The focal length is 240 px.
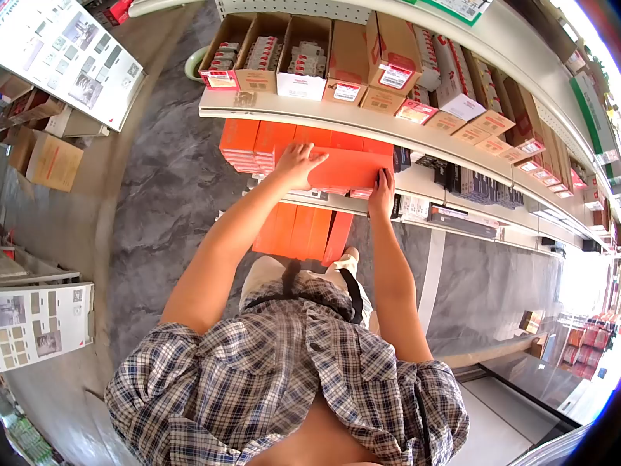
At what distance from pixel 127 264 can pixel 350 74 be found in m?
1.73

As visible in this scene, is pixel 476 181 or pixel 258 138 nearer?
pixel 258 138

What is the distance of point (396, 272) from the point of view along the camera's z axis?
1.434ft

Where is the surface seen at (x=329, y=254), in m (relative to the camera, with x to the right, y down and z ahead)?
(0.113, 0.127, 1.412)

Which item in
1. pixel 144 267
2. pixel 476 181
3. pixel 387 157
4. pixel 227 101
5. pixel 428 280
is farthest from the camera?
pixel 428 280

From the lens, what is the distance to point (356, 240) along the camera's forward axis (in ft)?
4.83

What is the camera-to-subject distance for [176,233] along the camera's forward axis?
1351mm

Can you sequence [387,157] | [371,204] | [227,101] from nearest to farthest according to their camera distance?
[227,101]
[371,204]
[387,157]

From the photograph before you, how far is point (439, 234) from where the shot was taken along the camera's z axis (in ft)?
5.11

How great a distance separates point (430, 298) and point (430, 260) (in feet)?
0.91

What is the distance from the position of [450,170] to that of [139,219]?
187.8 cm

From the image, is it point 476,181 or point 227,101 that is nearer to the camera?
point 227,101

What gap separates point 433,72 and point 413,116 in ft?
0.40

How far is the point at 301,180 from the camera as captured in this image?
1.750ft

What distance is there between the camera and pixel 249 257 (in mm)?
1379

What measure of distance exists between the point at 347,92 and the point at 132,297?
5.776 ft

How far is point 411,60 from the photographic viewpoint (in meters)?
0.32

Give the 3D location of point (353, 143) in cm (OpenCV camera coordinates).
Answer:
(13.6, -27.2, 68.4)

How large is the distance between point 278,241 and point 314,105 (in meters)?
0.97

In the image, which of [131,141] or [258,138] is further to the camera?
[131,141]

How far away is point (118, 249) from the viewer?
131.4 centimetres

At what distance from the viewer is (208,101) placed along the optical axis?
451 mm

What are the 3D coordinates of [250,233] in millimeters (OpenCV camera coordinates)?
(-106, 1, 414)
